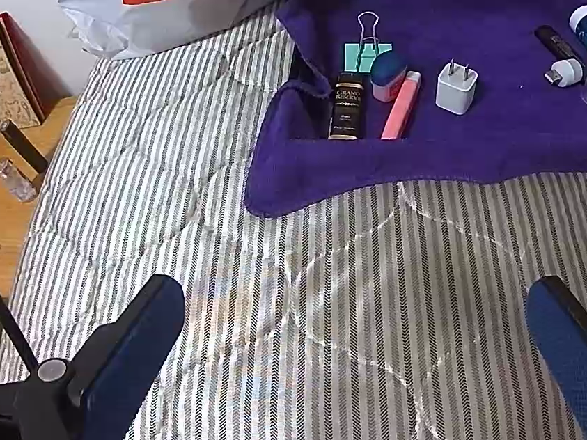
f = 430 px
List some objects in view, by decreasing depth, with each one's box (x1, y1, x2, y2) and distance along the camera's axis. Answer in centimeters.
- pink highlighter: [381, 71, 421, 139], 32.4 cm
- white power adapter: [436, 61, 478, 115], 32.2 cm

